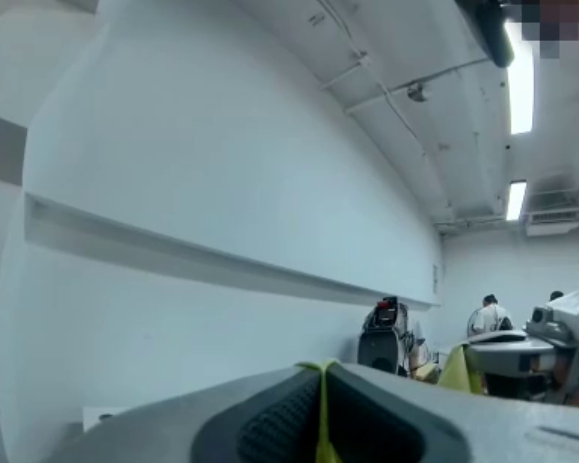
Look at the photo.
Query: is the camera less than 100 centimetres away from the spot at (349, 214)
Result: Nope.
